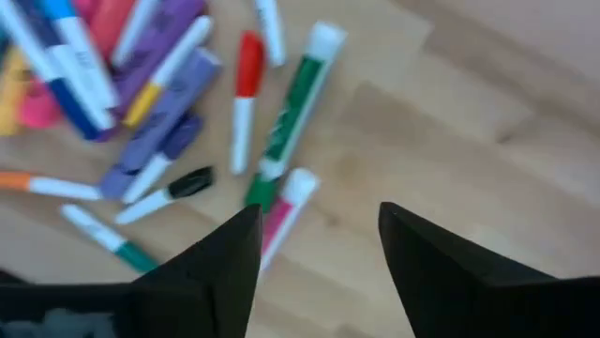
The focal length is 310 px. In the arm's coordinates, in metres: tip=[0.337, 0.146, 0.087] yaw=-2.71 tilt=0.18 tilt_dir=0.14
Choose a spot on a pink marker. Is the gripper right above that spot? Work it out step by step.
Pink marker: at (282, 211)
Where the gripper would land: (340, 153)
Offset right in the image ≈ -0.036 m
Offset up in the image ≈ -0.038 m
Image right, in the arm's axes = (cos(yaw), sin(yaw)) = (cos(-2.71), sin(-2.71)) = (-0.908, -0.418)
Image up, in the arm's axes = (-sin(yaw), cos(yaw)) = (0.418, -0.908)
Move = offset right × image right + offset up × image up = -0.036 × (-0.908, -0.418) + (-0.038) × (0.418, -0.908) = (0.017, 0.050) m
Goal = tip + move = (0.337, 0.146) + (0.017, 0.050) = (0.354, 0.196) m
Length of the move = √(0.017² + 0.050²) = 0.053 m
Lined up (within 0.02 m)? 0.053 ≥ 0.02, so no
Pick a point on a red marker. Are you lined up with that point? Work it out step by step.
Red marker: at (246, 94)
Where the gripper would land: (340, 153)
Offset right in the image ≈ -0.058 m
Offset up in the image ≈ 0.037 m
Image right, in the arm's axes = (cos(yaw), sin(yaw)) = (cos(-2.71), sin(-2.71)) = (-0.908, -0.418)
Image up, in the arm's axes = (-sin(yaw), cos(yaw)) = (0.418, -0.908)
Move = offset right × image right + offset up × image up = -0.058 × (-0.908, -0.418) + 0.037 × (0.418, -0.908) = (0.068, -0.009) m
Goal = tip + move = (0.337, 0.146) + (0.068, -0.009) = (0.405, 0.137) m
Length of the move = √(0.068² + (-0.009)²) = 0.069 m
Lined up (within 0.02 m)? 0.069 ≥ 0.02, so no
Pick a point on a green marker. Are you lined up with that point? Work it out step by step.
Green marker: at (292, 113)
Where the gripper would land: (340, 153)
Offset right in the image ≈ -0.029 m
Offset up in the image ≈ 0.028 m
Image right, in the arm's axes = (cos(yaw), sin(yaw)) = (cos(-2.71), sin(-2.71)) = (-0.908, -0.418)
Image up, in the arm's axes = (-sin(yaw), cos(yaw)) = (0.418, -0.908)
Move = offset right × image right + offset up × image up = -0.029 × (-0.908, -0.418) + 0.028 × (0.418, -0.908) = (0.038, -0.013) m
Goal = tip + move = (0.337, 0.146) + (0.038, -0.013) = (0.375, 0.133) m
Length of the move = √(0.038² + (-0.013)²) = 0.040 m
Lined up (within 0.02 m)? 0.040 ≥ 0.02, so no
